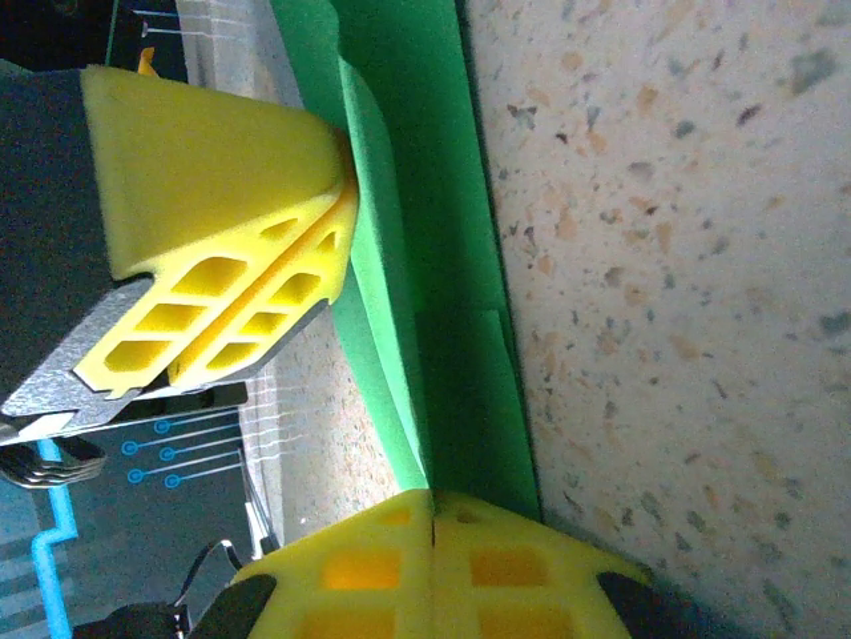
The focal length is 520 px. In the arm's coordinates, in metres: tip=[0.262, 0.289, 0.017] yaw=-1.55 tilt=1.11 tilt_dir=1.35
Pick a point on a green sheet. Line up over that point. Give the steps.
Green sheet: pixel (420, 313)
Going straight down, the gripper lands at: (488, 501)
Gap right in the picture ≈ -0.016 m
Gap up in the picture ≈ 0.033 m
Picture right, in the arm's axes = (cos(yaw), sin(yaw)) = (cos(-1.55), sin(-1.55)) = (0.021, -1.000)
Picture up, in the arm's axes = (-sin(yaw), cos(yaw)) = (1.000, 0.021)
Move = gap right × picture right + gap up × picture up = -0.016 × (0.021, -1.000) + 0.033 × (1.000, 0.021) = (0.033, 0.017) m
Target = tip + move = (0.262, 0.289) + (0.033, 0.017) = (0.295, 0.306) m
Distance to move = √(0.033² + 0.017²) = 0.037 m
Already lined up (within 0.02 m)? 0.037 ≥ 0.02, so no
